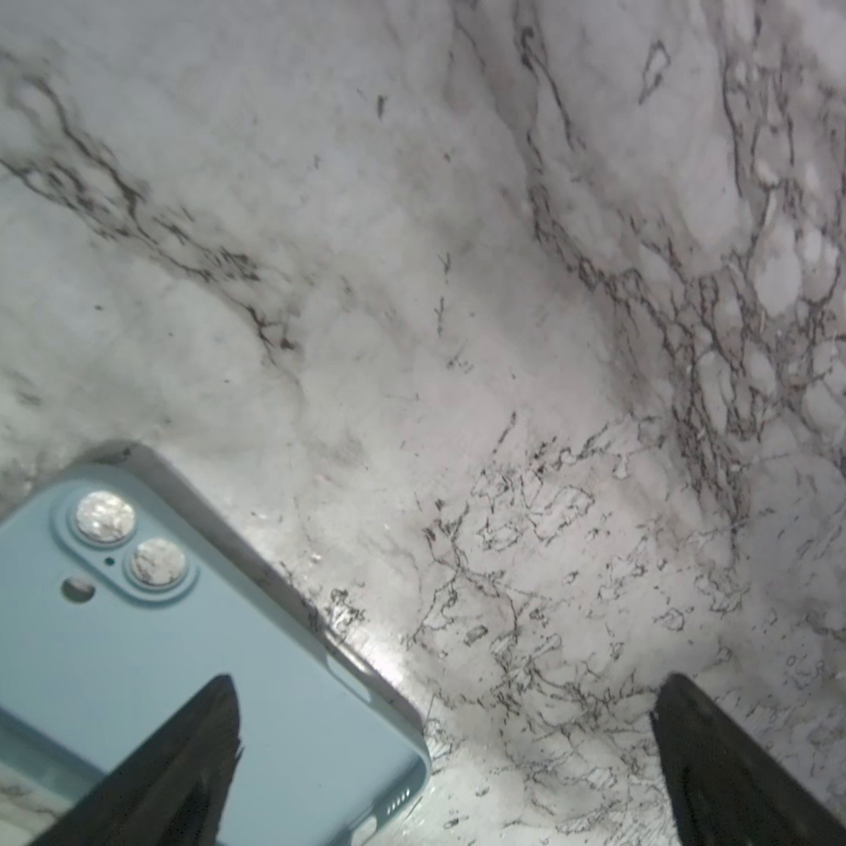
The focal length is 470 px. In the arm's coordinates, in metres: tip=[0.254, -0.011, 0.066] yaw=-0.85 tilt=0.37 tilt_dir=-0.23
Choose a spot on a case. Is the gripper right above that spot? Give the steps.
Case: pixel (129, 660)
Spot straight below the gripper: (378, 551)
Error right in the image ≈ -0.074 m
Error up in the image ≈ -0.022 m
Image right, in the arm's axes = (cos(yaw), sin(yaw)) = (cos(-0.85), sin(-0.85)) = (0.660, -0.751)
Image up, in the arm's axes = (-sin(yaw), cos(yaw)) = (0.751, 0.660)
Move = error right × image right + error up × image up = -0.074 × (0.660, -0.751) + (-0.022) × (0.751, 0.660) = (-0.065, 0.041) m
Target = tip + move = (0.254, -0.011) + (-0.065, 0.041) = (0.189, 0.030) m
Distance to move = √((-0.065)² + 0.041²) = 0.077 m
Lined up (within 0.02 m)? 0.077 ≥ 0.02, so no
